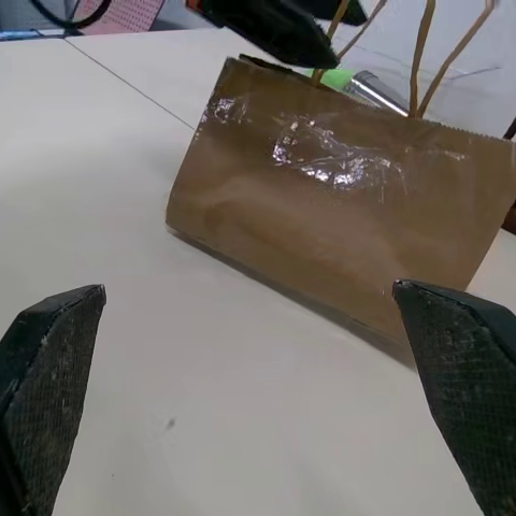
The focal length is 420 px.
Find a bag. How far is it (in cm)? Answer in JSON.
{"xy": [342, 215], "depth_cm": 26.5}
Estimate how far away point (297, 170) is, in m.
0.275
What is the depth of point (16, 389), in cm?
6.1
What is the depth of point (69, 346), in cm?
8.0
